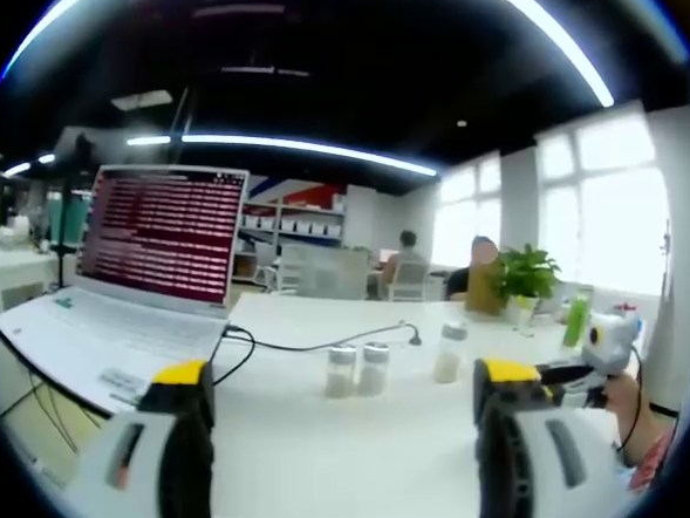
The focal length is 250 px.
What distance separates the point at (458, 227) from the camera?
1: 3.6 m
2: 2.2 m
1
Could you estimate how far the potted plant at (526, 275) is from the camera?
1: 6.8 m
2: 1.7 m
3: 3.4 m
4: 0.9 m
4
What's the camera depth reading for the point at (295, 156)?
1: 4.6 m
2: 2.2 m
1
Depth of the open laptop at (139, 284) from the viewer?
1: 0.2 m
2: 0.3 m
2
Which one is less deep in the scene, the point at (530, 174) or the single bottle at (449, 353)?
1: the point at (530, 174)
2: the single bottle at (449, 353)
2
For this image, is the point at (468, 172) less than 5 m away from the camera?
1: No
2: Yes
2
Which one is deeper in the image, the point at (458, 402) or the point at (404, 200)?
1: the point at (404, 200)
2: the point at (458, 402)
1
At what distance from the camera does the point at (232, 230) appear?
1: 0.4 m
2: 0.7 m
3: 1.5 m
1
